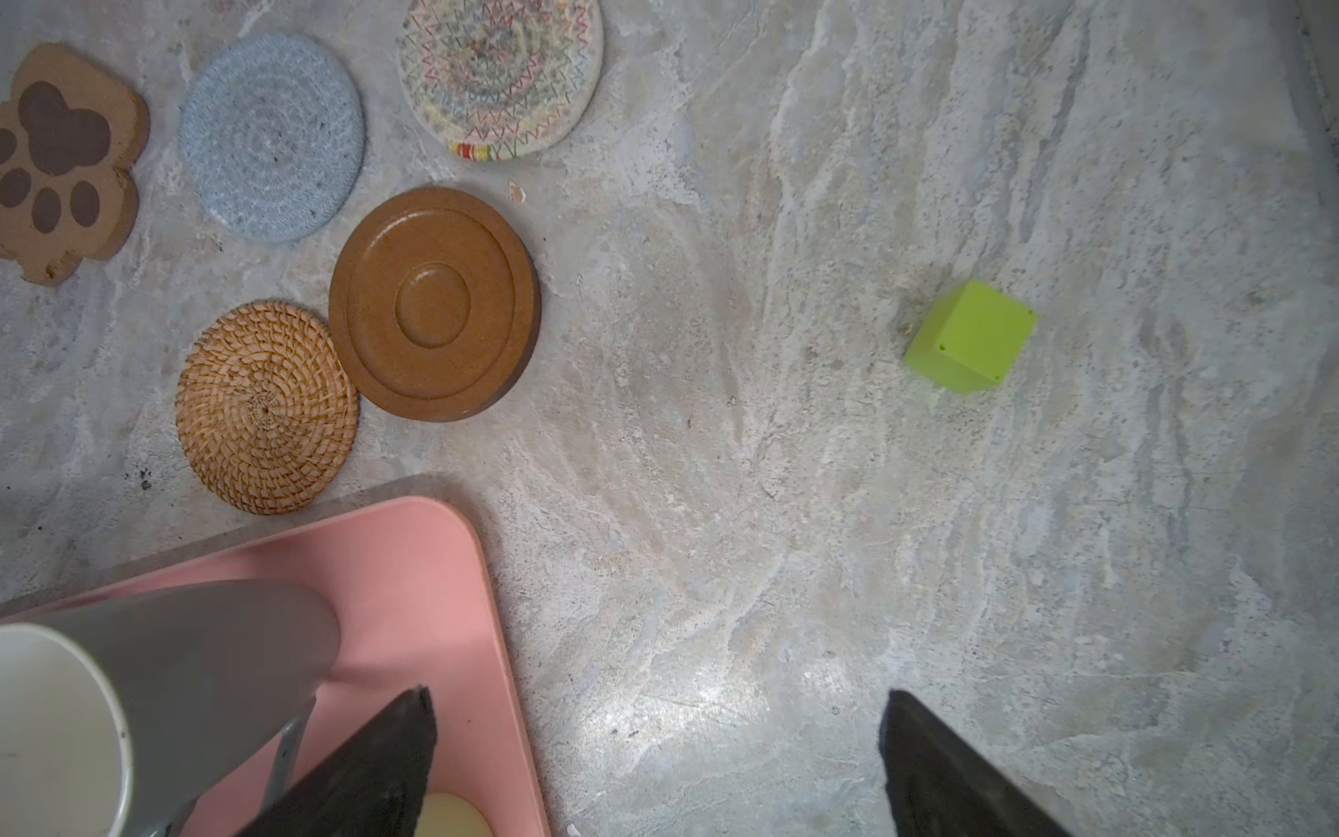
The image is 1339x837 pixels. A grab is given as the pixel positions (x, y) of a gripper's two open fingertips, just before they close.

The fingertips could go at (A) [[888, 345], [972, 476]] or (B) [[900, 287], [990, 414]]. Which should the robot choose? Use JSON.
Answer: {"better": "B", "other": "slips"}

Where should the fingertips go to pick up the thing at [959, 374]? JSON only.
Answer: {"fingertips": [[897, 315], [1018, 364]]}

